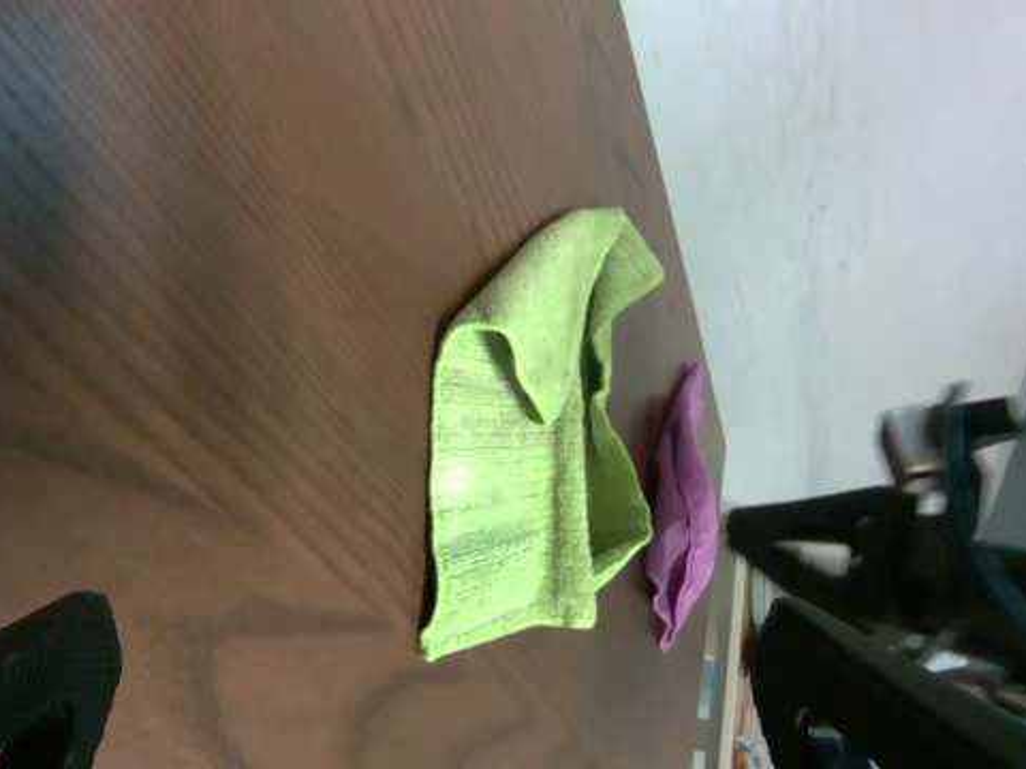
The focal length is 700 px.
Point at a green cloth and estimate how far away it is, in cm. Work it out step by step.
Location: (539, 511)
Opposite edges: (534, 625), (552, 226)
Size in pixels = √((552 − 534)² + (625 − 226)²) = 399 px
True size ≈ 22.6 cm
Distance from the camera = focal length × true size / size in pixels = 700 × 22.6 / 399 = 39.6 cm
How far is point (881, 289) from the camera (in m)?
0.80
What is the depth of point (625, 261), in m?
0.47
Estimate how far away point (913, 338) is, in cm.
85.9
